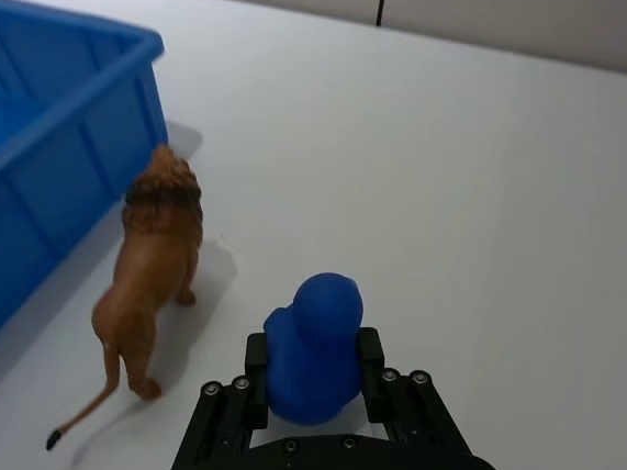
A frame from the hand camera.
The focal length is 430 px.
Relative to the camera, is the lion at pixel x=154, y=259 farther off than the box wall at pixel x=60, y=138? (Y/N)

N

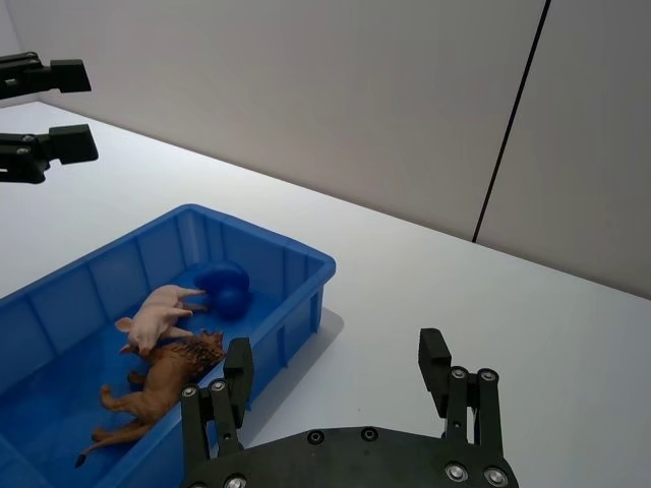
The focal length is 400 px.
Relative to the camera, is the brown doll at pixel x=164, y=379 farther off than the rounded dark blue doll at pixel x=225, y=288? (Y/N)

N

